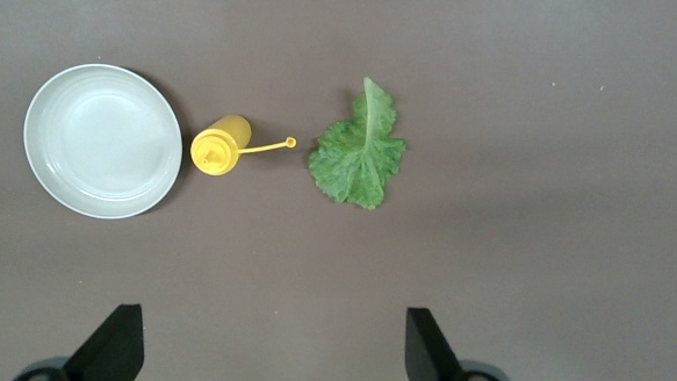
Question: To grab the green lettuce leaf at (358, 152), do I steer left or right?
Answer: right

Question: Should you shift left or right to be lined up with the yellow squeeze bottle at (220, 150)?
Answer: left

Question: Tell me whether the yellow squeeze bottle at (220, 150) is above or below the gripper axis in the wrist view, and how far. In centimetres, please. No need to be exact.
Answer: 3 cm up

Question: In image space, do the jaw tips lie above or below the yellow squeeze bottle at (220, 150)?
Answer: below

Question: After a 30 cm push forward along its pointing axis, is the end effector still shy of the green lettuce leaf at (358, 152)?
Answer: yes

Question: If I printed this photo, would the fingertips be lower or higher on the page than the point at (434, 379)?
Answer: higher

